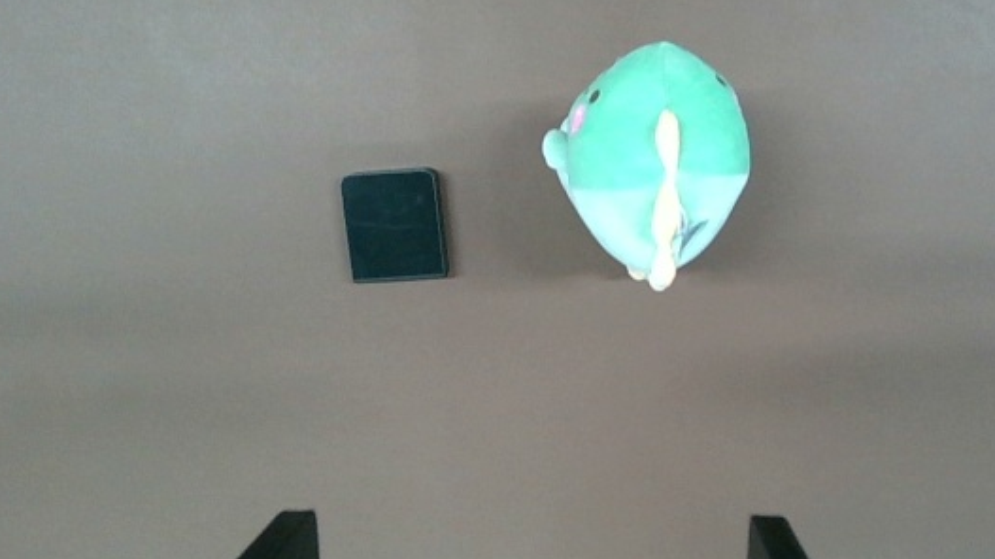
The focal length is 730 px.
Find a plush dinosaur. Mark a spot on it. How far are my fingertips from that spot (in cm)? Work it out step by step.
Where the fingertips would meet: pixel (540, 533), depth ≈ 16.4 cm
Plush dinosaur: pixel (648, 152), depth ≈ 37.5 cm
Ahead = object depth - fingertip depth = 37.5 - 16.4 = 21.1 cm
Right of the fingertips ≈ 4.2 cm
Down from the fingertips ≈ -11.9 cm
Distance = √(ahead² + right² + down²) = √(21.1² + 4.2² + (-11.9)²) = 24.6 cm
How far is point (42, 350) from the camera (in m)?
0.585
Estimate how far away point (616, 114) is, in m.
0.384
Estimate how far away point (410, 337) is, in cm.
58.2
